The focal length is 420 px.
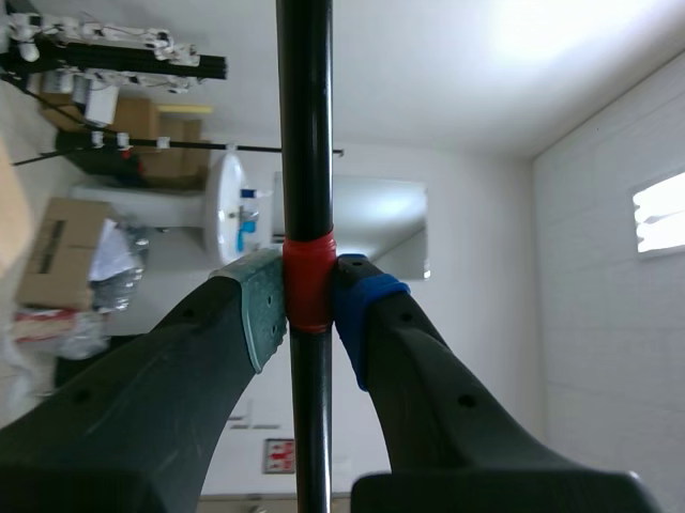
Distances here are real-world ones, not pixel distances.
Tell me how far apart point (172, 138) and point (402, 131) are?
124.8cm

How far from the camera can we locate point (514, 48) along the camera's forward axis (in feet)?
5.345

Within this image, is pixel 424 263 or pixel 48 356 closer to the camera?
pixel 48 356

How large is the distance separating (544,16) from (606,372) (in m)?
1.539

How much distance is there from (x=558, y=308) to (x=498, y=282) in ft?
1.167

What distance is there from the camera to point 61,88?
1.623 m

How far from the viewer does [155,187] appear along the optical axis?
2.243 m

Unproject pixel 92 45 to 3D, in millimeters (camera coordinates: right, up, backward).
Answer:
(-935, 762, -1504)

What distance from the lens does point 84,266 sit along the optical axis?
1.679 m

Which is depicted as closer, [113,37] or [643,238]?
[113,37]

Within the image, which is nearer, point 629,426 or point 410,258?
point 629,426

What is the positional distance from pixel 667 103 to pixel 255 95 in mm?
1773

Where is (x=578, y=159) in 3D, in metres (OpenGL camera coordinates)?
(1.202, 0.495, -2.173)

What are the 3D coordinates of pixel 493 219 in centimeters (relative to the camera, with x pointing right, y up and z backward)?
(88.8, 21.1, -256.5)

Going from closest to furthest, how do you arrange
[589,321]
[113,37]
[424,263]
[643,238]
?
[113,37] < [643,238] < [589,321] < [424,263]

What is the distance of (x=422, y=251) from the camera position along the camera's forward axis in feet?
8.192

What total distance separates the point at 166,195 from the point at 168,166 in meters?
0.195

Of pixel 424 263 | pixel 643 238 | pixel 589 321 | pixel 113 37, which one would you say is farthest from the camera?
pixel 424 263

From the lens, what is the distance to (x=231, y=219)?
221.6 cm

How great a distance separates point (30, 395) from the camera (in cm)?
175.4

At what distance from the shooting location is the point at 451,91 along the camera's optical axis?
1944 millimetres

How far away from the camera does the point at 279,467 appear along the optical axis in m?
2.249

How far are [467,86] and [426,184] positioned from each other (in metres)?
0.743
